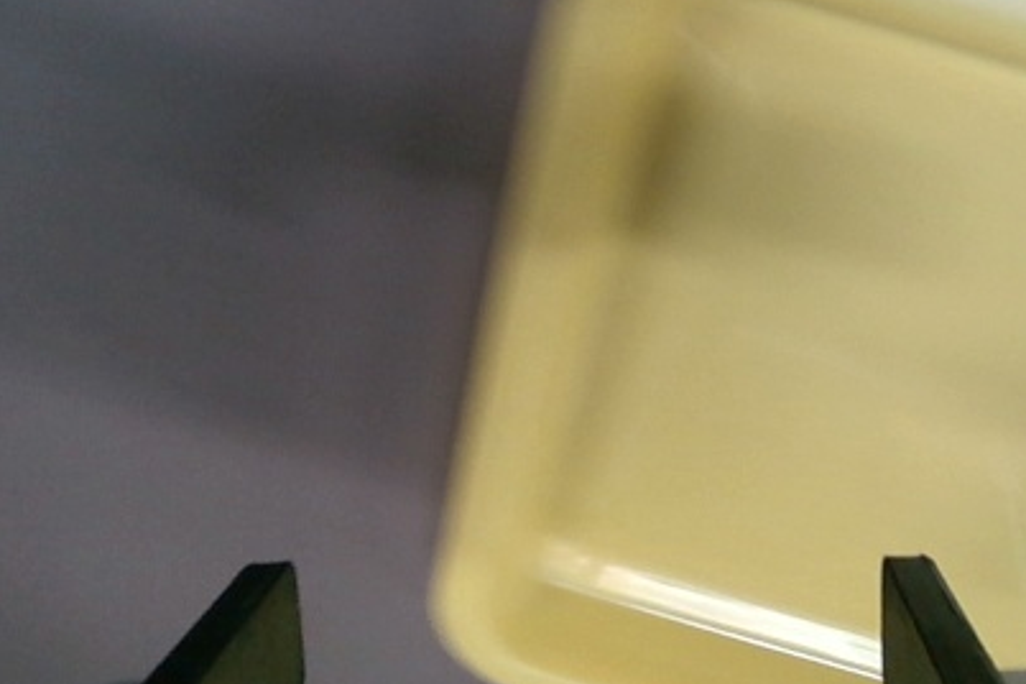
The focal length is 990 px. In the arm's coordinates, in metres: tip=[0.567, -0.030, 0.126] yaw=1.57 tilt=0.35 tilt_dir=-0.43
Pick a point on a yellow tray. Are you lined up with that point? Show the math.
Yellow tray: at (892, 243)
Spot straight below the gripper: (680, 242)
Error right in the picture ~ 0.058 m
Error up in the picture ~ 0.003 m
Picture right, in the arm's axes = (cos(yaw), sin(yaw)) = (cos(1.57), sin(1.57)) = (0.001, 1.000)
Picture up, in the arm's axes = (-sin(yaw), cos(yaw)) = (-1.000, 0.001)
Move = error right * picture right + error up * picture up = 0.058 * (0.001, 1.000) + 0.003 * (-1.000, 0.001) = (-0.003, 0.058) m
New position = tip + move = (0.567, -0.030) + (-0.003, 0.058) = (0.564, 0.028) m
Length of the move = sqrt((-0.003)**2 + 0.058**2) = 0.058 m
Lined up (within 0.02 m)? 0.058 >= 0.02, so no
